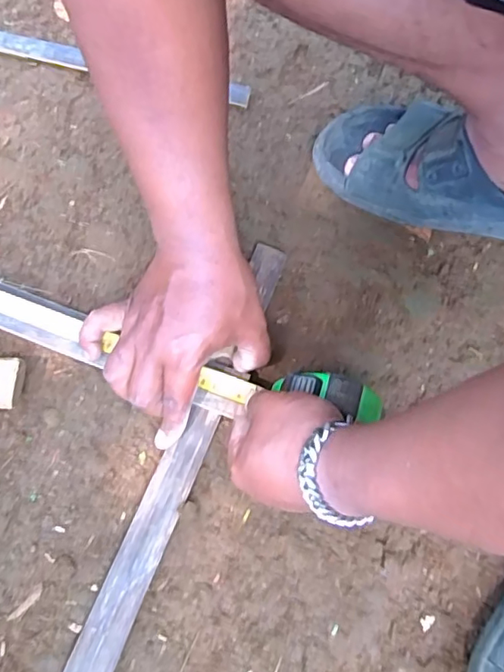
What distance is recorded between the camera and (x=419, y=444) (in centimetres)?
25.1

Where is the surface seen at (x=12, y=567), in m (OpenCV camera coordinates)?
(-0.166, 0.161, 0.395)

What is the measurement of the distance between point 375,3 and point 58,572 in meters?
0.420

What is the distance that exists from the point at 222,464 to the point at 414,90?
0.443 m

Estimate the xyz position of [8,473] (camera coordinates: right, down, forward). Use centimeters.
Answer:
(-18.0, 10.2, 42.0)

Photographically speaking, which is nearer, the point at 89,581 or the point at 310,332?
the point at 89,581

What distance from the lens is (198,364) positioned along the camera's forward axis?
0.395 meters

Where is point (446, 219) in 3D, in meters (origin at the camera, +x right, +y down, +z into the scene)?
(0.174, -0.105, 0.513)

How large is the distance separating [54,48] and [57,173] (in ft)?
0.510

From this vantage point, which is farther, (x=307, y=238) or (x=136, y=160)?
(x=307, y=238)

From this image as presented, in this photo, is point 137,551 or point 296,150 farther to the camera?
point 296,150

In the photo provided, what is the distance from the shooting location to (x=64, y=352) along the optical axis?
0.445 metres

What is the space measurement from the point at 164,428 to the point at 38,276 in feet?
0.588

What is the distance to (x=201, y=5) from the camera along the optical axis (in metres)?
0.311

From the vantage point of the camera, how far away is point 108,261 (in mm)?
496

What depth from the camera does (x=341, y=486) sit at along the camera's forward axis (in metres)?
0.299

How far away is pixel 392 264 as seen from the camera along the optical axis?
517 millimetres

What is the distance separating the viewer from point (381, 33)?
36.5 centimetres

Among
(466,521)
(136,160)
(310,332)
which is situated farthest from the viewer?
(310,332)

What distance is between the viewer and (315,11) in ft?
1.198

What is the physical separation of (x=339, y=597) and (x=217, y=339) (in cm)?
20.1

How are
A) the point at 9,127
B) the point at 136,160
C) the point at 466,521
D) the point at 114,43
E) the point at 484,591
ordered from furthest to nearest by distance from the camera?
1. the point at 9,127
2. the point at 484,591
3. the point at 136,160
4. the point at 114,43
5. the point at 466,521

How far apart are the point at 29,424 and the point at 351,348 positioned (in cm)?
26.5
